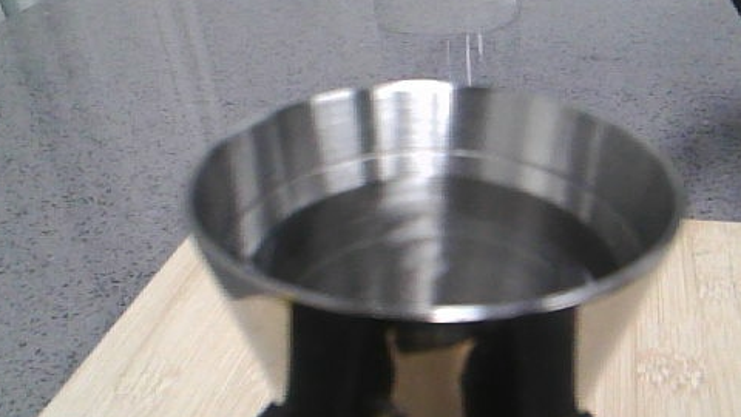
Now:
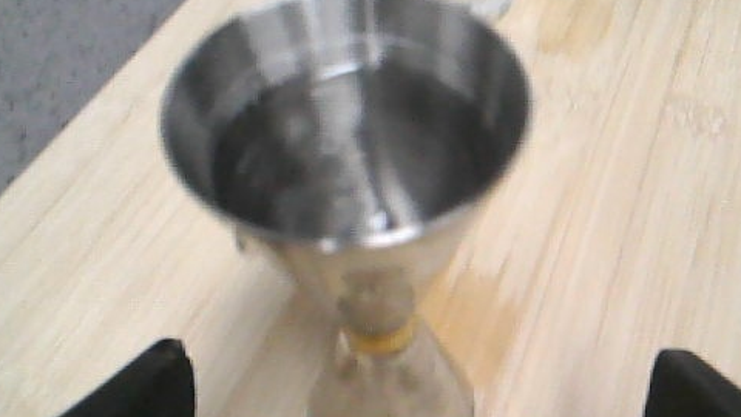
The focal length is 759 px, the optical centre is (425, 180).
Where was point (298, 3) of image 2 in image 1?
moved
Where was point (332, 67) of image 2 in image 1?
moved
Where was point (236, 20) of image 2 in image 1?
moved
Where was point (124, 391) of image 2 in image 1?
on the gripper
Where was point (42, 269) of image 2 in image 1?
out of view
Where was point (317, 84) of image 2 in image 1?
moved
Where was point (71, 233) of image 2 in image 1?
out of view
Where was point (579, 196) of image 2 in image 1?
out of view
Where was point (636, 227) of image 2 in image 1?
out of view
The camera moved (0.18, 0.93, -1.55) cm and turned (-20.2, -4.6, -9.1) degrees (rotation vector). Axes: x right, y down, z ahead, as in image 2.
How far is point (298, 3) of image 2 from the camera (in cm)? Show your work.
Match in image 1: it moved, so can't triangulate
Estimated depth ≈ 12.7 cm
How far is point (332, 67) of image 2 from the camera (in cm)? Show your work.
Match in image 1: it moved, so can't triangulate
Estimated depth ≈ 13.3 cm
